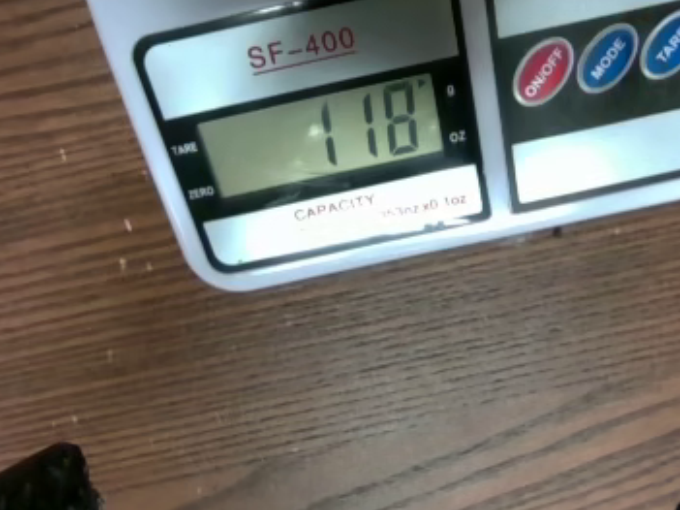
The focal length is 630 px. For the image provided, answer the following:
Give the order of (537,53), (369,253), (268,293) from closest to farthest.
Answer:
(537,53), (369,253), (268,293)

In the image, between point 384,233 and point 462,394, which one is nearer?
point 384,233

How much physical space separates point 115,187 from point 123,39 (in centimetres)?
4.4

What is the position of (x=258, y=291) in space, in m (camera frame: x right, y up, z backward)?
(-0.022, -0.010, -0.174)

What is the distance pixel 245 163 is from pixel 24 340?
8.7cm

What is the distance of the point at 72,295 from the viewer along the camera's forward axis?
0.579 ft

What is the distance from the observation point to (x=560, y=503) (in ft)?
0.634

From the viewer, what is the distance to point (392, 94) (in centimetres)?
13.7

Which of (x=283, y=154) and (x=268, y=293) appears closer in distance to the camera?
(x=283, y=154)

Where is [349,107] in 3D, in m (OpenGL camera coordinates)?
(0.002, 0.032, -0.139)

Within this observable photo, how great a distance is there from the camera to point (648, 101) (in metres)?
0.137

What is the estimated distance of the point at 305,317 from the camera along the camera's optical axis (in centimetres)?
17.6

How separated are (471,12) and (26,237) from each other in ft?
0.411

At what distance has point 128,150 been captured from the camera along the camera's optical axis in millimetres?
163

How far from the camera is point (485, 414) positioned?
184 mm

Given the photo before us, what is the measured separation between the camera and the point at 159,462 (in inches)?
7.59

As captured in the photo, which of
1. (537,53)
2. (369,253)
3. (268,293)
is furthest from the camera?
(268,293)

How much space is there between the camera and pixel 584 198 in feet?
0.482

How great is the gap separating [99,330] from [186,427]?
0.038 meters

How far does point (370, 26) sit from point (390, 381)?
98 mm

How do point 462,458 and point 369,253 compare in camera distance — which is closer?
point 369,253

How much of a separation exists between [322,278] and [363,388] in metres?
0.036

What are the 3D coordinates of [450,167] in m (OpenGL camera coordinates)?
(0.026, 0.020, -0.144)
